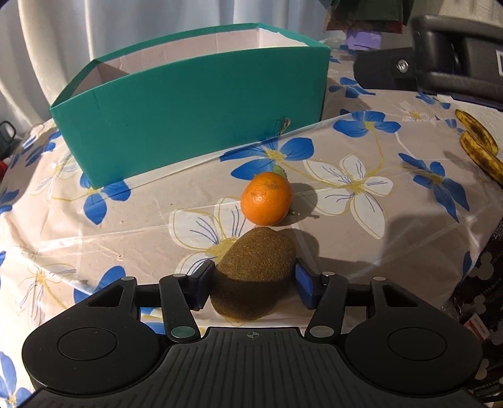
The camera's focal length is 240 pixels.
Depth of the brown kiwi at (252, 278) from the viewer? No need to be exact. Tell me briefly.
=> Roughly 12 centimeters from the viewpoint.
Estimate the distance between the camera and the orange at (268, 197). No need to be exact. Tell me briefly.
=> Close to 17 centimeters.
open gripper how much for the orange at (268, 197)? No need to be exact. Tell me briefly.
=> Maybe 4 centimeters.
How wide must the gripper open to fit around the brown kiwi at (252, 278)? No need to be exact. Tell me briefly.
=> 4 centimeters or so.
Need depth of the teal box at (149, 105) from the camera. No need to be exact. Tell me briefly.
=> Roughly 18 centimeters.
